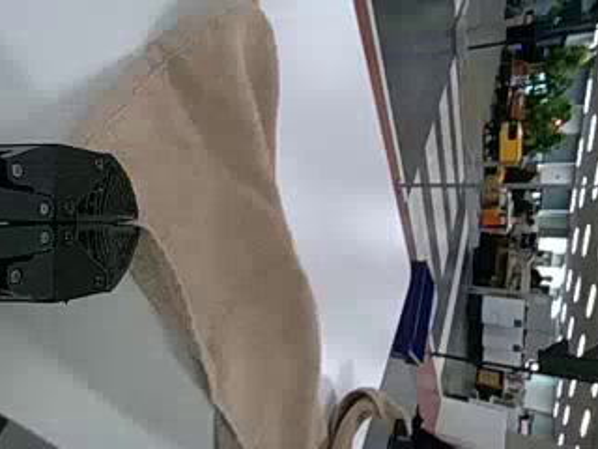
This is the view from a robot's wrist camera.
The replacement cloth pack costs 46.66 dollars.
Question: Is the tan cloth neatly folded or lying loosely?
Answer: It is lying loosely, with rumples and a turned-over edge.

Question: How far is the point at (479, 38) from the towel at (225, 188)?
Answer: 8.6m

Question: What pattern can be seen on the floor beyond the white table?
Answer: Light and dark stripes

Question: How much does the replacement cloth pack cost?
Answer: 46.66 dollars

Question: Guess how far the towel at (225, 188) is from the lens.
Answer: 0.3m

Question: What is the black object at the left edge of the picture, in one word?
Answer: Gripper

